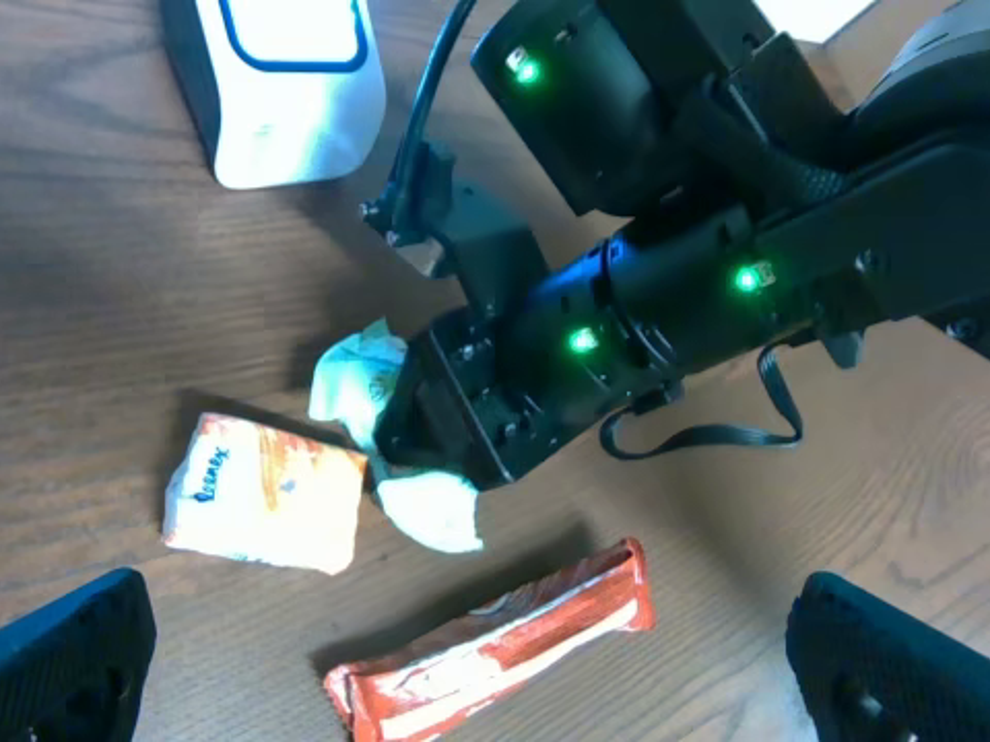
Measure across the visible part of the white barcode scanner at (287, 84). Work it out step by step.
True span ≈ 9.7 cm
Endpoints: (186, 97), (381, 74)
Apparent span = √((381 - 186)² + (97 - 74)²) = 196 px
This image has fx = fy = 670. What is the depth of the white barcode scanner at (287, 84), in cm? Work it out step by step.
Distance = focal length × true span / apparent span = 670 × 9.7 / 196 = 33.2 cm
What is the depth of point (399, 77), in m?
0.439
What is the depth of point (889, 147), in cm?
15.7
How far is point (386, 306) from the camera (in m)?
0.373
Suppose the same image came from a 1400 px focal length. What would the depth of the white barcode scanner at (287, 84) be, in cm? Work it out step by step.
Distance = focal length × true span / apparent span = 1400 × 9.7 / 196 = 69.3 cm
